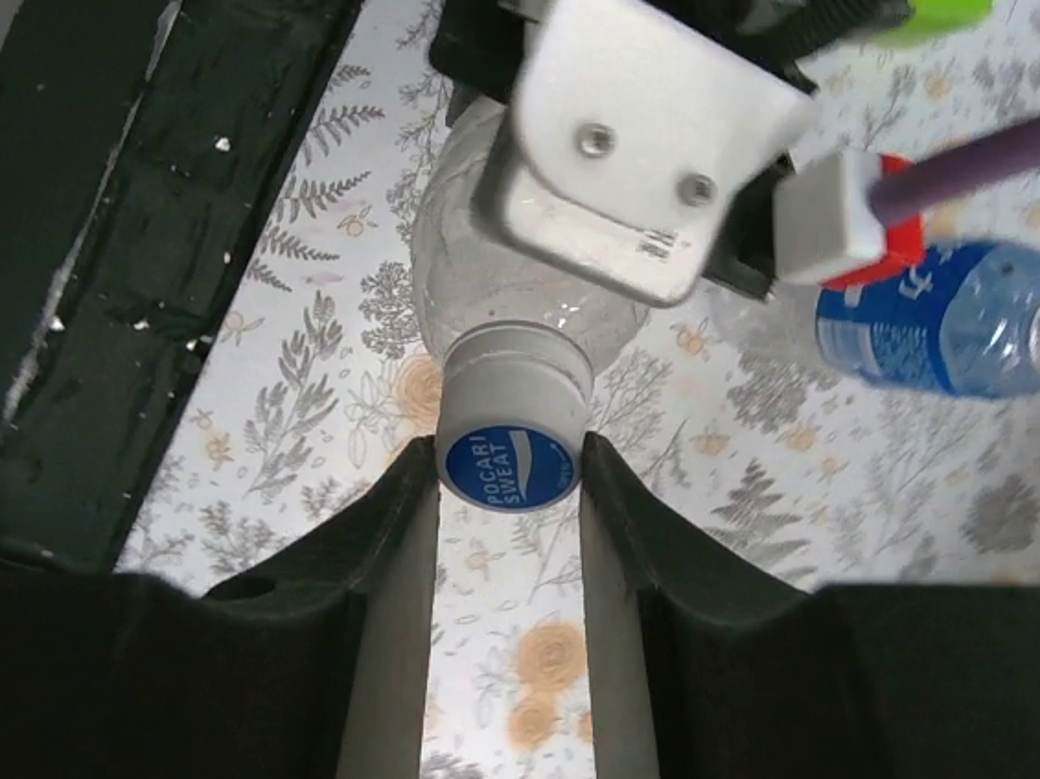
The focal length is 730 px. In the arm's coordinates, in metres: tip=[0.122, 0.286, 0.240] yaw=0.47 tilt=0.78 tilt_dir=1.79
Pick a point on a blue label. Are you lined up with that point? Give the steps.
Blue label: at (505, 466)
Spot straight below the gripper: (513, 452)
Error right in the picture: about -0.005 m
Error up in the picture: about 0.001 m
Picture right, in the arm's axes = (cos(yaw), sin(yaw)) = (cos(0.47), sin(0.47)) = (0.892, 0.453)
Picture up, in the arm's axes = (-sin(yaw), cos(yaw)) = (-0.453, 0.892)
Move = error right * picture right + error up * picture up = -0.005 * (0.892, 0.453) + 0.001 * (-0.453, 0.892) = (-0.005, -0.001) m
Target = tip + move = (0.122, 0.286) + (-0.005, -0.001) = (0.117, 0.285) m
Distance to move = sqrt((-0.005)^2 + (-0.001)^2) = 0.005 m
Lined up (within 0.02 m)? 0.005 < 0.02, so yes
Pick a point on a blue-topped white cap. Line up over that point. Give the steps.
Blue-topped white cap: at (516, 389)
Spot straight below the gripper: (513, 452)
Error right in the picture: about -0.003 m
Error up in the picture: about 0.016 m
Picture right, in the arm's axes = (cos(yaw), sin(yaw)) = (cos(0.47), sin(0.47)) = (0.892, 0.453)
Picture up, in the arm's axes = (-sin(yaw), cos(yaw)) = (-0.453, 0.892)
Move = error right * picture right + error up * picture up = -0.003 * (0.892, 0.453) + 0.016 * (-0.453, 0.892) = (-0.010, 0.013) m
Target = tip + move = (0.122, 0.286) + (-0.010, 0.013) = (0.112, 0.299) m
Distance to move = sqrt((-0.010)^2 + 0.013^2) = 0.016 m
Lined up before the move (within 0.02 m)? 0.016 < 0.02, so yes
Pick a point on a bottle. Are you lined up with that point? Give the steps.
Bottle: at (521, 332)
Spot straight below the gripper: (513, 452)
Error right in the picture: about 0.001 m
Error up in the picture: about 0.025 m
Picture right, in the arm's axes = (cos(yaw), sin(yaw)) = (cos(0.47), sin(0.47)) = (0.892, 0.453)
Picture up, in the arm's axes = (-sin(yaw), cos(yaw)) = (-0.453, 0.892)
Move = error right * picture right + error up * picture up = 0.001 * (0.892, 0.453) + 0.025 * (-0.453, 0.892) = (-0.010, 0.023) m
Target = tip + move = (0.122, 0.286) + (-0.010, 0.023) = (0.112, 0.309) m
Distance to move = sqrt((-0.010)^2 + 0.023^2) = 0.025 m
Lined up (within 0.02 m)? 0.025 >= 0.02, so no
